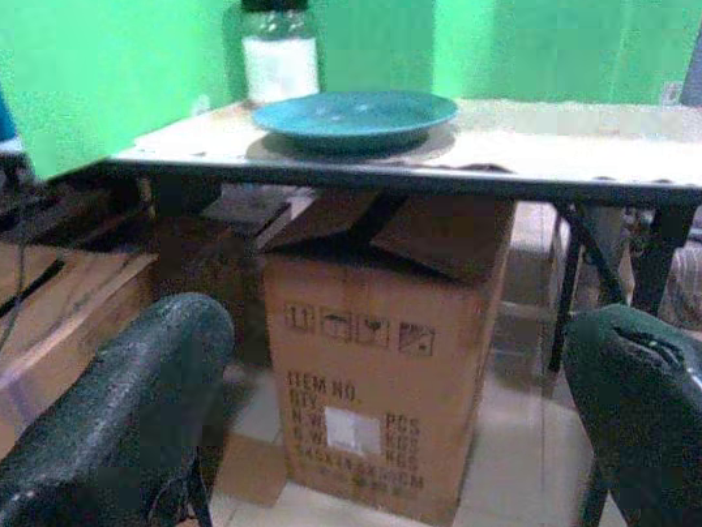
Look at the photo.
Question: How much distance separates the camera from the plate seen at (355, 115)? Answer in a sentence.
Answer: In camera coordinates, the plate seen at (355, 115) has a depth of 686mm.

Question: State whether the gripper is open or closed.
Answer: It is open.

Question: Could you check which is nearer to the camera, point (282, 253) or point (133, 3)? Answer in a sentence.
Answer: Of point (282, 253) and point (133, 3), the shallower in depth is point (133, 3).

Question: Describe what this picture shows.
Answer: Two dark gripper fingers frame a cardboard box under a table that has a teal plate and a dark-lidded jar on it, with bright green surfaces behind.

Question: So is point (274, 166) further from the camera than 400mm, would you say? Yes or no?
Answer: yes

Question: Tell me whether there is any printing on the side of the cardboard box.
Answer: Yes, there is.

